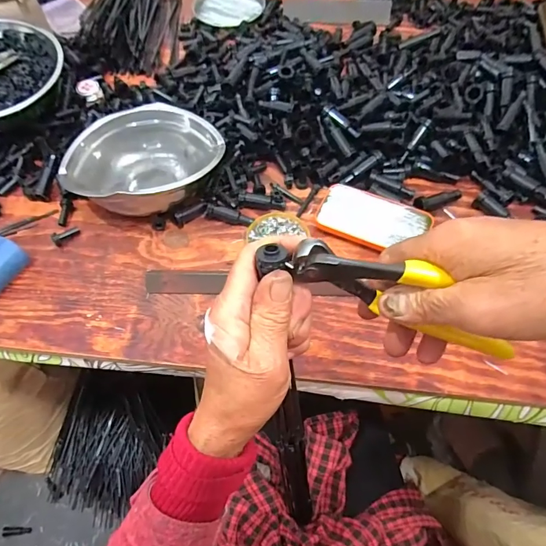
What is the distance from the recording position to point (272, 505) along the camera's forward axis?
0.48 m

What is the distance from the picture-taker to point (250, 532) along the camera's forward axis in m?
0.45

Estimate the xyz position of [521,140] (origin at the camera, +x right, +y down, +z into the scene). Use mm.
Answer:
(352, -181, 642)

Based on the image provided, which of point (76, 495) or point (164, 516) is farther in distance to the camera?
point (76, 495)

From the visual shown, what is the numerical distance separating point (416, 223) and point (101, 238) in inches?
17.01

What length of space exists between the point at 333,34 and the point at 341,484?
2.486ft

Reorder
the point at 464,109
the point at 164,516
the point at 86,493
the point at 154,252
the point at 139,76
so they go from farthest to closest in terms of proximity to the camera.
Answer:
the point at 86,493 > the point at 139,76 > the point at 464,109 > the point at 154,252 > the point at 164,516

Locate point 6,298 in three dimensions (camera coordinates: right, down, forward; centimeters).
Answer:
(-35.5, 3.6, 51.8)

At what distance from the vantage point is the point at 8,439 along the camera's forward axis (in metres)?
0.93

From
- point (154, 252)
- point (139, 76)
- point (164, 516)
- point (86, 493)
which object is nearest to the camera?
point (164, 516)

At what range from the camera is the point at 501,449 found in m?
1.04

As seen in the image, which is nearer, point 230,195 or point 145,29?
point 230,195

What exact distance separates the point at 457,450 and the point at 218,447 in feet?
3.46

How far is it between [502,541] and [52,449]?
3.456 ft

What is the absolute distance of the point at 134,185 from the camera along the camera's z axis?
2.042 ft

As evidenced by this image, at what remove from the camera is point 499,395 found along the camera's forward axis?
0.45 metres

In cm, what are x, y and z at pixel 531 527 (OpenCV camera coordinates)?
(43.7, 43.7, 66.8)

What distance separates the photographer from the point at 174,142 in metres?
0.63

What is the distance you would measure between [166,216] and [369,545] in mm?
499

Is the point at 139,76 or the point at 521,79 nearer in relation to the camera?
the point at 521,79

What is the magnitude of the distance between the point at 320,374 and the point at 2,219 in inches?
19.90

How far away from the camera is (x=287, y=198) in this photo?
607 millimetres

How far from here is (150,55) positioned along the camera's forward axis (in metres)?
0.79
